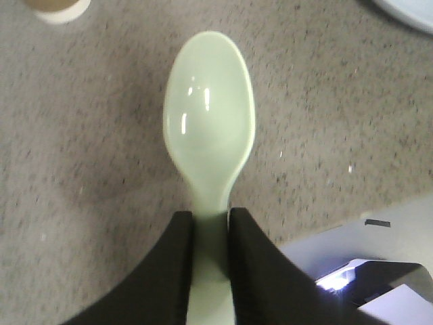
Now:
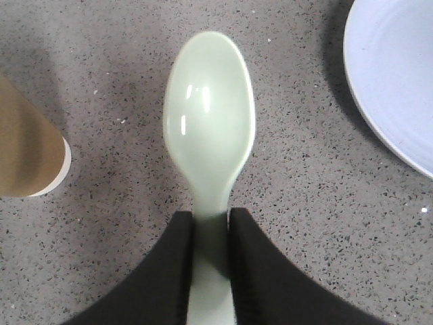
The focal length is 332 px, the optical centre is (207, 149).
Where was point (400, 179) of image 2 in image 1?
[377, 29]
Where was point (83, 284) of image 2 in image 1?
[95, 92]
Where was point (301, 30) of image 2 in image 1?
out of view
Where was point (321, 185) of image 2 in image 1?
[307, 30]
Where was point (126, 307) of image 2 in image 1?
on the gripper
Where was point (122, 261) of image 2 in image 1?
[129, 77]
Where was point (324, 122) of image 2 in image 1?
out of view
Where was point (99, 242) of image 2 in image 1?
[110, 61]
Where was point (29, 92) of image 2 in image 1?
out of view
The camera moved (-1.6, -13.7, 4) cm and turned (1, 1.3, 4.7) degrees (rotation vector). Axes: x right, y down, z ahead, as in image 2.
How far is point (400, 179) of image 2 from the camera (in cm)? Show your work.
Same point in image 1: (377, 29)
Lens distortion: small
Without the rotation = (377, 29) rotated by (-1, -1.3, -4.7) degrees = (357, 24)
Parallax in y = 24 - 179 = -155 px
Pixels from centre = 24 - 149 = -125 px
Depth = (focal length × move down - pixels from centre × move ahead) / parallax = (332 × (-13.7) - (-125) × 4) / (-155) = (-4548.4 - (-500)) / (-155) = -4048.4 / (-155) = 26.1 cm
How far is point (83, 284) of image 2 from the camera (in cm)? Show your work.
Same point in image 1: (95, 92)
Lens distortion: small
Without the rotation = (95, 92) rotated by (-1, -1.3, -4.7) degrees = (83, 107)
Parallax in y = 107 - 284 = -177 px
Pixels from centre = 107 - 149 = -42 px
Depth = (focal length × move down - pixels from centre × move ahead) / parallax = (332 × (-13.7) - (-42) × 4) / (-177) = (-4548.4 - (-168)) / (-177) = -4380.4 / (-177) = 24.7 cm
